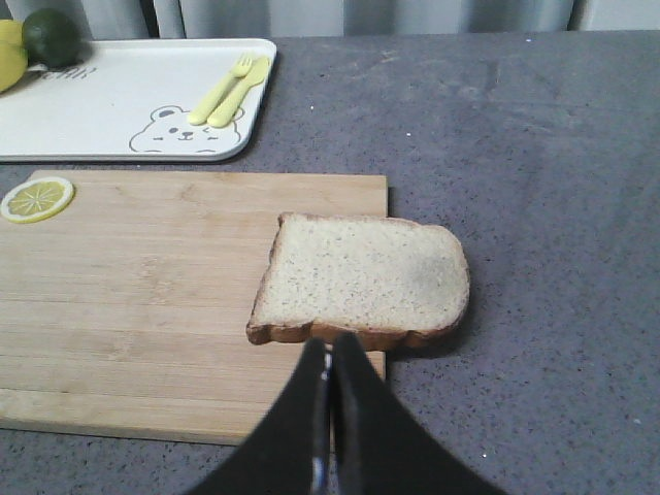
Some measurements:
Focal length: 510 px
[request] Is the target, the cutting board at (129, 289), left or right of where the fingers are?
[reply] left
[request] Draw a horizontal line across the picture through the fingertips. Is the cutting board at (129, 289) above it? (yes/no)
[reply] yes
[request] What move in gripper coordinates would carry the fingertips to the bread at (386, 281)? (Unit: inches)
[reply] 1.4 to the right; 3.0 down; 8.2 forward
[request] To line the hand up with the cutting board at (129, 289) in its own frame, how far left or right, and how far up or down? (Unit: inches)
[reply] 5.8 to the left; 3.7 down
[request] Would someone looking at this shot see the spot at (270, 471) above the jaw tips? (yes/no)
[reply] no
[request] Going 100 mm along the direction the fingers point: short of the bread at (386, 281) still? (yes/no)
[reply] yes
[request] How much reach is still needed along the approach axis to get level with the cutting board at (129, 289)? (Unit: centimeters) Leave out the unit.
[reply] 23.1
